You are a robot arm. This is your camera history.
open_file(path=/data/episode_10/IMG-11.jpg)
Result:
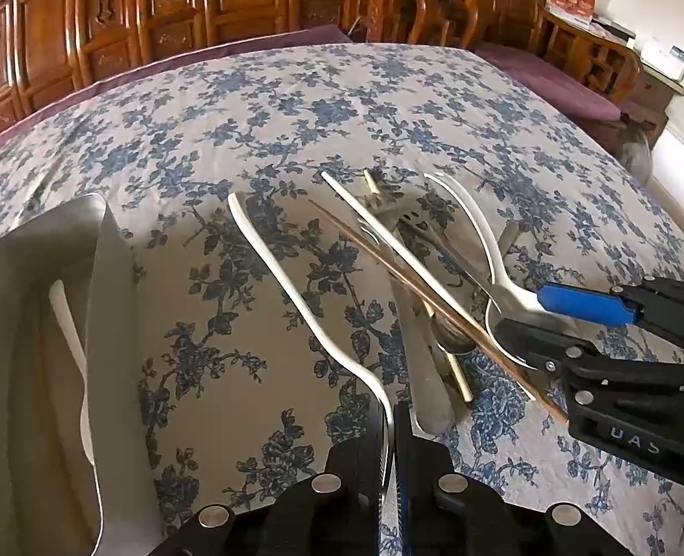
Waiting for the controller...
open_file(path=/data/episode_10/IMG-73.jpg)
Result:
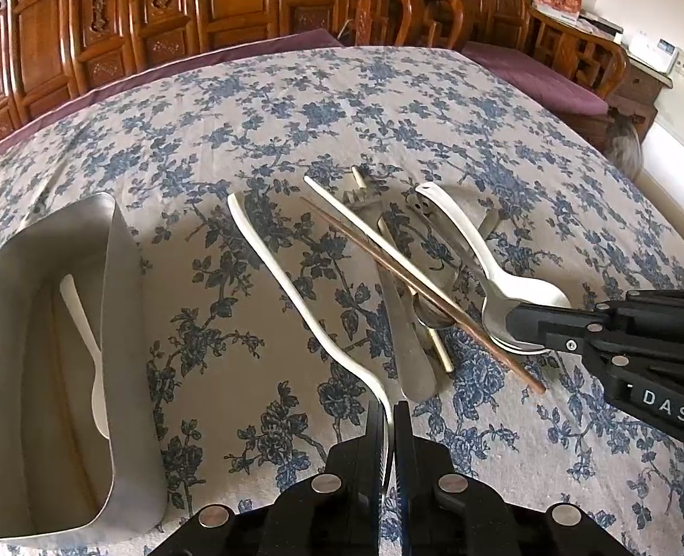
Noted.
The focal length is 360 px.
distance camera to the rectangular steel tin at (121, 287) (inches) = 7.1
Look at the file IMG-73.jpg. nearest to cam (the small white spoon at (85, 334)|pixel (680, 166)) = small white spoon at (85, 334)
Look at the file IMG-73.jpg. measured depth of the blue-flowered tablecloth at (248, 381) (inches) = 7.3
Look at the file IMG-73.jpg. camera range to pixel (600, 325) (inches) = 5.1
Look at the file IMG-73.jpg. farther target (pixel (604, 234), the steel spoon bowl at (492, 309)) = pixel (604, 234)
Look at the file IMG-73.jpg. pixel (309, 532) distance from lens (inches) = 2.3
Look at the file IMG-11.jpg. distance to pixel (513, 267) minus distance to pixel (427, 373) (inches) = 2.0
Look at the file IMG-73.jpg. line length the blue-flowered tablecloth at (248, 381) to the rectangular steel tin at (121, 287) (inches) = 3.6
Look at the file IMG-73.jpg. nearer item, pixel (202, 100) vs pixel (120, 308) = pixel (120, 308)
